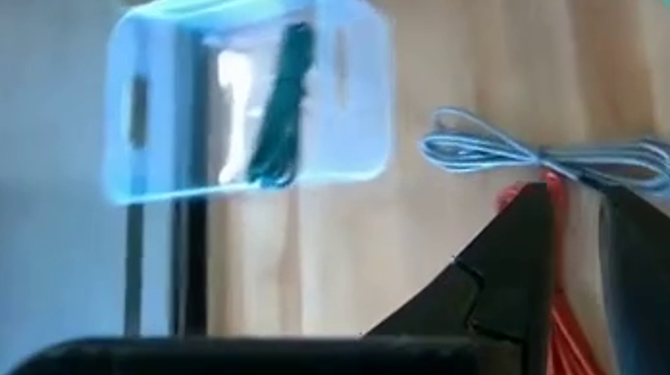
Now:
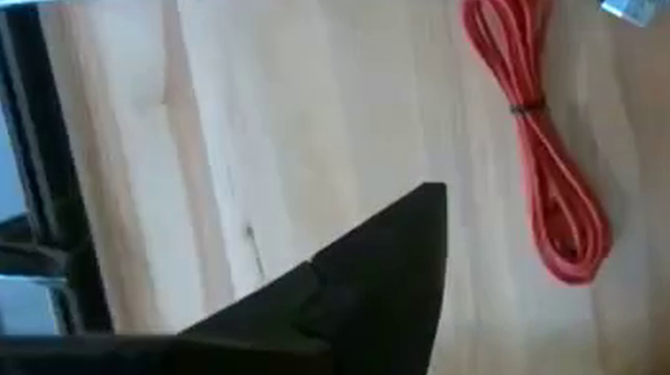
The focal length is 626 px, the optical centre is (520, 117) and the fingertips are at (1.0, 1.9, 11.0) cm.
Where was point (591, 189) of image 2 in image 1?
[601, 370]
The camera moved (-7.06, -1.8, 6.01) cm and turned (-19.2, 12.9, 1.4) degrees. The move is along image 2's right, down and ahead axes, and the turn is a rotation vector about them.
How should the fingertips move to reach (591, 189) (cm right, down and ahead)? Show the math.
In image 1: (601, 370)
Lens distortion: small
Corrected for the turn = (601, 370) rotated by (19.2, -12.9, -1.4) degrees = (461, 146)
Disparity in x = 461 − 591 = -130 px
Pixels from centre = 461 − 520 = -59 px
Depth = (focal length × move right − pixels from centre × move ahead) / disparity = (626 × (-7.06) − (-59) × 6.01) / (-130) = (-4419.56 − (-354.59)) / (-130) = -4064.97 / (-130) = 31.3 cm
Right of the camera = (x − centre x) × depth / focal length = (591 − 520) × 31.3 / 626 = 3.6 cm
Down from the camera = (y − centre y) × depth / focal length = (189 − 117) × 31.3 / 626 = 3.6 cm
Offset = (right, down, depth) − fingertips = (3.6, 3.6, 31.3) − (1.0, 1.9, 11.0) = (2.6, 1.7, 20.3) cm
Between the fingers? no
